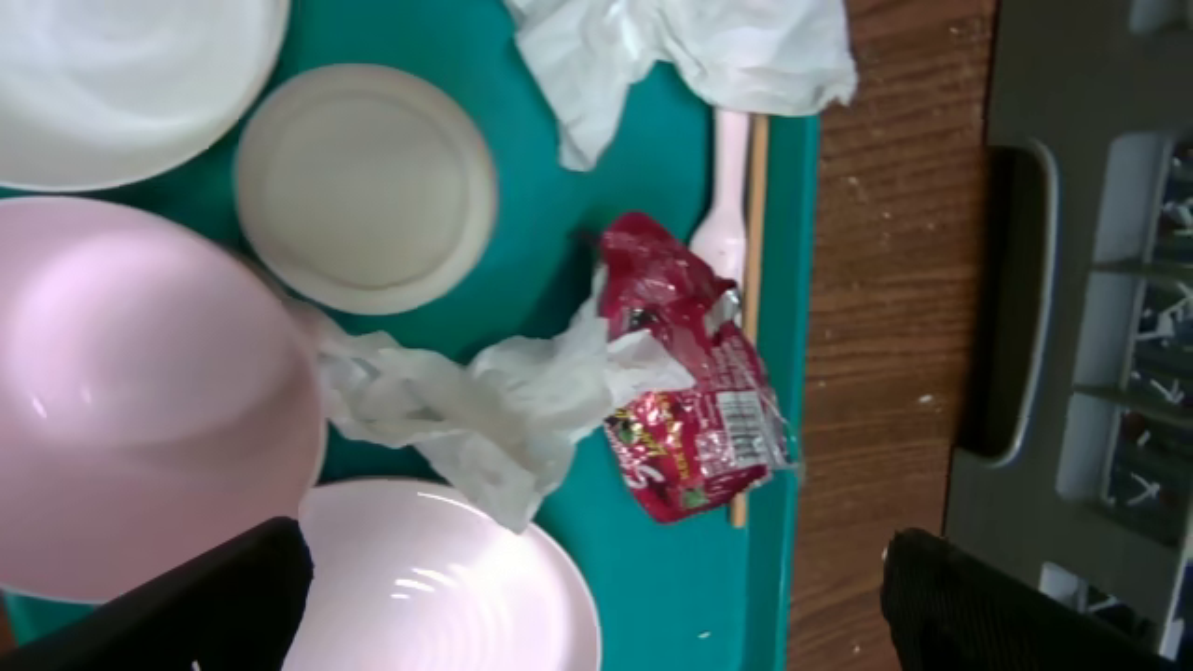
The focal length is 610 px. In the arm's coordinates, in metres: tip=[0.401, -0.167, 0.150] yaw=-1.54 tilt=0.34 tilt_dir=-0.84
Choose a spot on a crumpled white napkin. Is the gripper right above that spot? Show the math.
Crumpled white napkin: pixel (489, 414)
Spot straight below the gripper: (502, 353)
Error right in the image ≈ -0.005 m
Error up in the image ≈ -0.022 m
Image right, in the arm's axes = (cos(yaw), sin(yaw)) = (cos(-1.54), sin(-1.54)) = (0.031, -1.000)
Image up, in the arm's axes = (-sin(yaw), cos(yaw)) = (1.000, 0.031)
Move = error right · image right + error up · image up = -0.005 · (0.031, -1.000) + (-0.022) · (1.000, 0.031) = (-0.022, 0.004) m
Target = tip + move = (0.401, -0.167) + (-0.022, 0.004) = (0.379, -0.163) m
Distance to move = √((-0.022)² + 0.004²) = 0.022 m
Lined up (within 0.02 m)? 0.022 ≥ 0.02, so no
